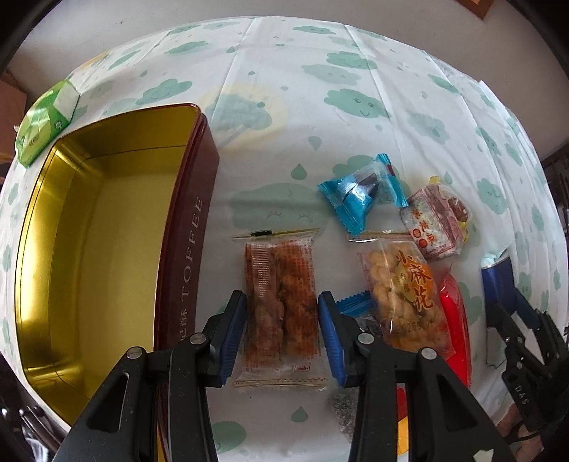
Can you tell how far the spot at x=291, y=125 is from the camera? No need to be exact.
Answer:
165 mm
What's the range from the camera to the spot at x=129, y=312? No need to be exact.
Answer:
125 mm
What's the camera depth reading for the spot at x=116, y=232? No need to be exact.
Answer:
138 mm
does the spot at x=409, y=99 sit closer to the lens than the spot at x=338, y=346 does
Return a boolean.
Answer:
False
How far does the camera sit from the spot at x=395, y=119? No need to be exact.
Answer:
175 mm
